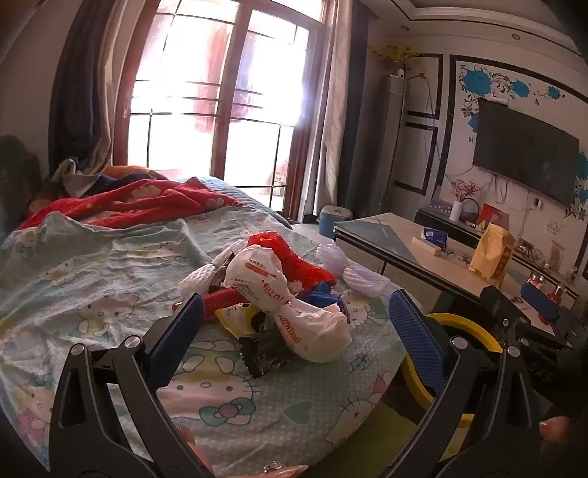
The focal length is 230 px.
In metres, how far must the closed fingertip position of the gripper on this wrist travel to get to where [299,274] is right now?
0.196

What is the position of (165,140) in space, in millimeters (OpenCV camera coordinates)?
(-970, -708, 1396)

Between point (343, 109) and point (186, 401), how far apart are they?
2.183m

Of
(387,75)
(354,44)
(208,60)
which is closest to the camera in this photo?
(208,60)

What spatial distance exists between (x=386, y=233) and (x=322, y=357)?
41.37 inches

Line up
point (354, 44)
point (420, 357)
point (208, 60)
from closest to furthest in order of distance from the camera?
point (420, 357) < point (208, 60) < point (354, 44)

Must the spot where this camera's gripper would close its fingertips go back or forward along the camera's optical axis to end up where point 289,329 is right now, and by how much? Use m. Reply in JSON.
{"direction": "forward", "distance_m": 0.082}

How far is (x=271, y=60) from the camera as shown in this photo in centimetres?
161.4

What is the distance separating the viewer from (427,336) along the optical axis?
0.225 feet

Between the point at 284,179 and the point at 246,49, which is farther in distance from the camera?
the point at 284,179

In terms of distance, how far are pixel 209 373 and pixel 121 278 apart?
0.749 ft

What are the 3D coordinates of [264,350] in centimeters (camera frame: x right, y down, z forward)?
(-3.0, 11.8, 20.7)

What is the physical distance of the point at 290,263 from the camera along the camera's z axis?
0.329 m

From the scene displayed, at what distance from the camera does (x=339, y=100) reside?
1.785 m

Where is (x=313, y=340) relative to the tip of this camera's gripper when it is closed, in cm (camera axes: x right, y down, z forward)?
(1.8, 6.4, 6.3)

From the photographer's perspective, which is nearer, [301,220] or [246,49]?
[246,49]

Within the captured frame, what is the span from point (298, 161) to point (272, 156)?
0.276 m

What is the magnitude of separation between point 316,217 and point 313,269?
2.016 metres

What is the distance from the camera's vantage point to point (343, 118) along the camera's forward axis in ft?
6.068

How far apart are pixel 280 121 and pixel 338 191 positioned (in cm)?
90.5

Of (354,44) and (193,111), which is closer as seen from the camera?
(193,111)

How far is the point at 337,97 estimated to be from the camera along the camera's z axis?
178.7 centimetres

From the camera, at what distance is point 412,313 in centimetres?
8.3

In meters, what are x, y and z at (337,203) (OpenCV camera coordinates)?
(0.434, -0.317, 2.275)

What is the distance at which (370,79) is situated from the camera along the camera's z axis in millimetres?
2003

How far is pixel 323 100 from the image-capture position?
6.165 ft

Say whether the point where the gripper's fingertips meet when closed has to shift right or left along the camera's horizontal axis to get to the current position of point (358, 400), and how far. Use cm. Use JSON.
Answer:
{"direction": "right", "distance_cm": 6.8}
